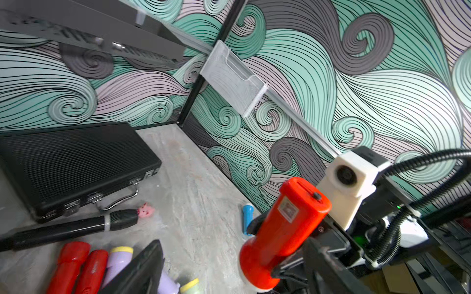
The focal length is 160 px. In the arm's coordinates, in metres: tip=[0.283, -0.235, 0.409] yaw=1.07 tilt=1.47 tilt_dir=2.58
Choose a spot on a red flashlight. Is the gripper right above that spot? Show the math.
Red flashlight: at (301, 206)
Going straight down, the gripper lands: below the picture
Offset right in the picture: about 0.052 m
Offset up in the picture: about 0.032 m
Picture right, in the arm's axes = (cos(yaw), sin(yaw)) = (cos(1.07), sin(1.07)) = (0.480, 0.877)
Picture up, in the arm's axes = (-sin(yaw), cos(yaw)) = (-0.877, 0.480)
Move = offset right * picture right + offset up * picture up = 0.052 * (0.480, 0.877) + 0.032 * (-0.877, 0.480) = (-0.003, 0.061) m
Target = tip + move = (0.283, -0.235) + (-0.003, 0.061) = (0.280, -0.174) m
Distance to move = sqrt((-0.003)^2 + 0.061^2) = 0.061 m
Lined up (within 0.02 m)? 0.061 >= 0.02, so no
